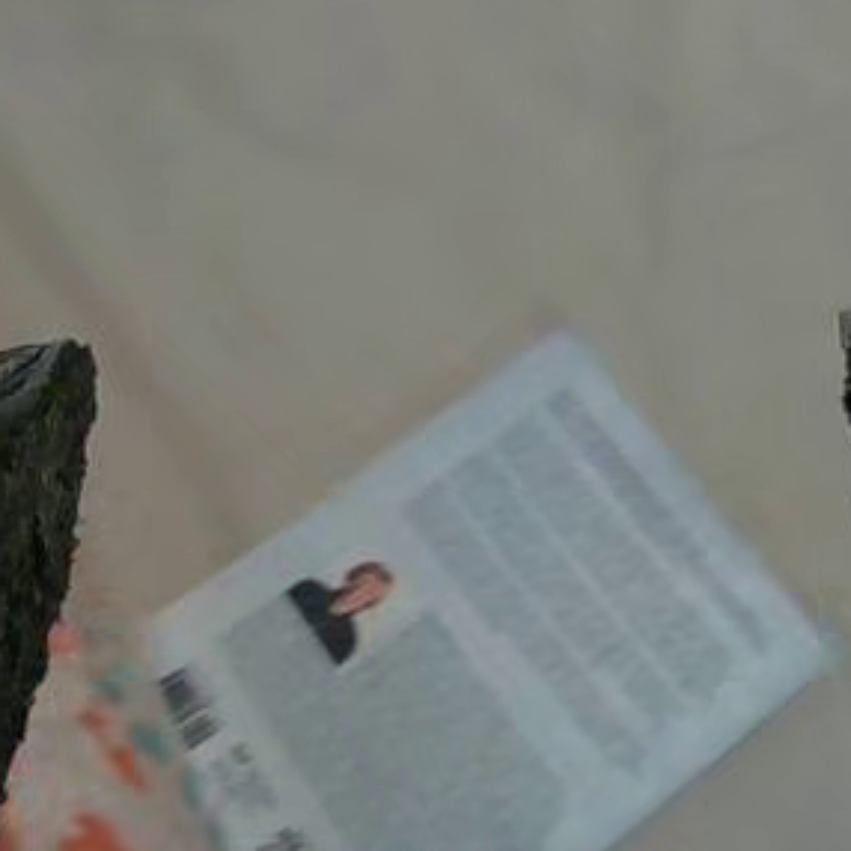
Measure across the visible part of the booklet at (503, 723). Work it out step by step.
Actual size ≈ 13.9 cm
Endpoints: (321, 506), (610, 850)
Size in the image = √((610 − 321)² + (850 − 506)²) = 449 px
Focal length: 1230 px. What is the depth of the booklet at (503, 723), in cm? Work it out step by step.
Distance = focal length × actual size ÷ size in the image = 1230 × 13.9 ÷ 449 = 38.1 cm
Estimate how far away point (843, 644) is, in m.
0.392
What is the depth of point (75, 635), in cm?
35.2
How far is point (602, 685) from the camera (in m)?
0.394
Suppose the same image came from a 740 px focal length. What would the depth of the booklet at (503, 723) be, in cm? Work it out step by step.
Distance = focal length × actual size ÷ size in the image = 740 × 13.9 ÷ 449 = 22.9 cm
